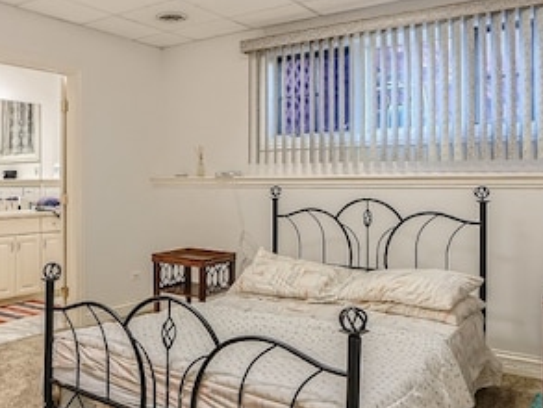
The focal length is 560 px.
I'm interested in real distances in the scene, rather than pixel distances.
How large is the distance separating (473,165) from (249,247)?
6.35ft

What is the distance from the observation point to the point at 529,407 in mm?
3509

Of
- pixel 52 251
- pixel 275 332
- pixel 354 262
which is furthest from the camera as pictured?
pixel 52 251

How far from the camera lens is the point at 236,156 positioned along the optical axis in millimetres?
5214

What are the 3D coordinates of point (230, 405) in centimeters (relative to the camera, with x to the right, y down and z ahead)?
(-17, 75, 216)

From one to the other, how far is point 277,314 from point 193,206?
7.30 feet

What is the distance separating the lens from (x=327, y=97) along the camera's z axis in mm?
4713

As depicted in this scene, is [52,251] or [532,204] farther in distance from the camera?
[52,251]

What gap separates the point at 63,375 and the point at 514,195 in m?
3.04

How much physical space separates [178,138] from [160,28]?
115 centimetres

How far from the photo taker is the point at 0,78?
20.6ft

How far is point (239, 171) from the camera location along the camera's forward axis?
5.18 metres

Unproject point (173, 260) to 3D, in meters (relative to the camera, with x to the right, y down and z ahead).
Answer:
(-0.84, 0.47, 4.68)

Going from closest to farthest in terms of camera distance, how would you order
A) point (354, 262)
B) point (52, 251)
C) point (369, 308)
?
point (369, 308)
point (354, 262)
point (52, 251)

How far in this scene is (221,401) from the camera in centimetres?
218

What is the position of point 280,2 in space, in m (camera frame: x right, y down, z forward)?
(0.06, -1.55, 4.30)

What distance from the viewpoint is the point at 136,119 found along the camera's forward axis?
5.34 metres

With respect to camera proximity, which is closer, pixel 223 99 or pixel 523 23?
pixel 523 23

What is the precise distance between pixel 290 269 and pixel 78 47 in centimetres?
268

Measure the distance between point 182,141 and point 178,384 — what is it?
3580mm

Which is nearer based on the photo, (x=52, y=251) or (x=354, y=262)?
(x=354, y=262)

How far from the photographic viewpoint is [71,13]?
433 centimetres

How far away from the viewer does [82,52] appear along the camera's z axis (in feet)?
15.5
